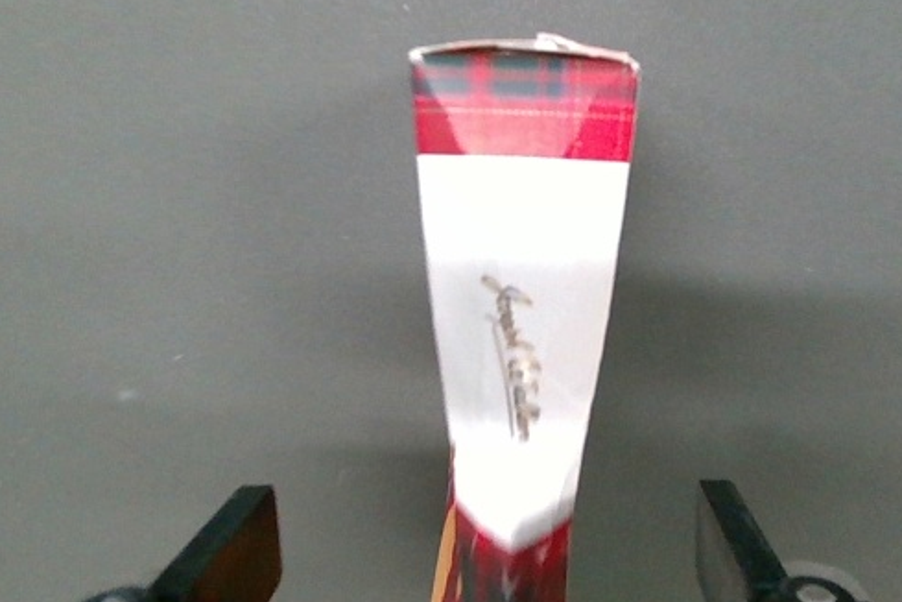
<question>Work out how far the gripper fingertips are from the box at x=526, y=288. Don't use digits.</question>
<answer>Six centimetres.</answer>
